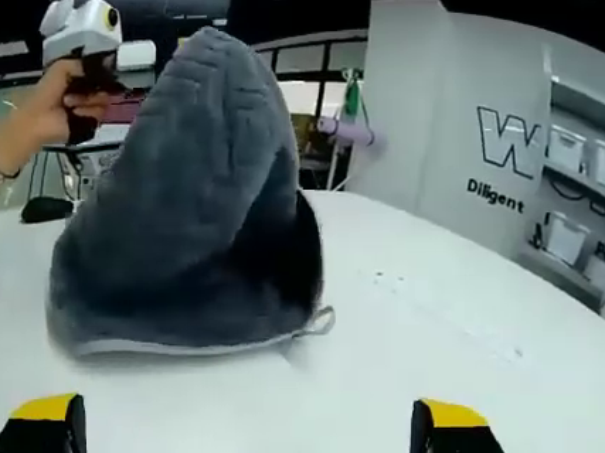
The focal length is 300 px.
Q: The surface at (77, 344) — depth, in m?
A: 0.142 metres
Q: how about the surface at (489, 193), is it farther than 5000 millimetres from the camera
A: No
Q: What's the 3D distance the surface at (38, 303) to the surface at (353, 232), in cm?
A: 55.9 centimetres
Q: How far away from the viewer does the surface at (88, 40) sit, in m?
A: 0.175 metres
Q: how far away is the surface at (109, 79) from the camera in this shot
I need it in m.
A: 0.200 metres
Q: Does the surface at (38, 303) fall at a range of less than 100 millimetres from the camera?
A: No
